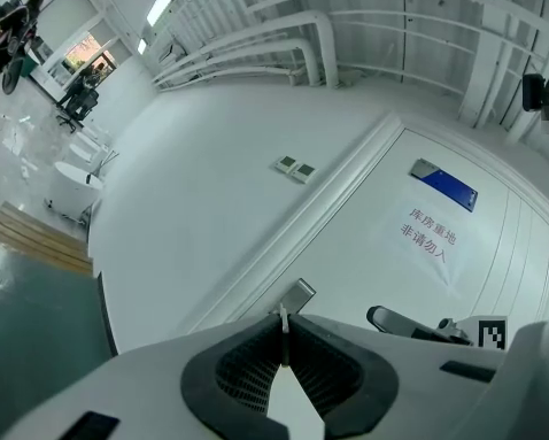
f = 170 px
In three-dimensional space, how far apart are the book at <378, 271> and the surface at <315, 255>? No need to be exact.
This photo doesn't show any book.

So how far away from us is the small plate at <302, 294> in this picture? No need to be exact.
52 cm.

